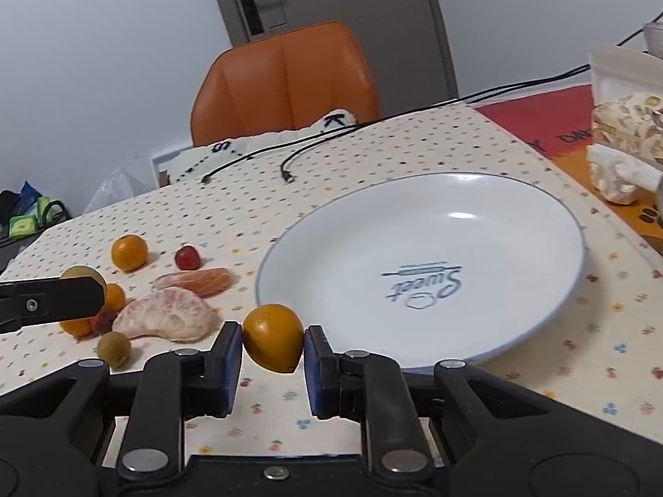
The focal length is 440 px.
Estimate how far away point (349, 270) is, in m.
0.318
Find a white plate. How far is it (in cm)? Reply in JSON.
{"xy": [419, 270], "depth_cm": 29.4}
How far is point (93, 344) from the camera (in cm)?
34.2
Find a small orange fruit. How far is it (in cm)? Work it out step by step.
Location: (271, 329)
Opposite edges: (272, 304), (272, 371)
Size in the image = 371 − 304 = 67 px
True size ≈ 2.3 cm
Distance from the camera = focal length × true size ÷ size in the image = 440 × 2.3 ÷ 67 = 15.1 cm
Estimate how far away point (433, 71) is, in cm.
175.8
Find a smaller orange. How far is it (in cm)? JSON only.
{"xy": [120, 297], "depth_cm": 37.6}
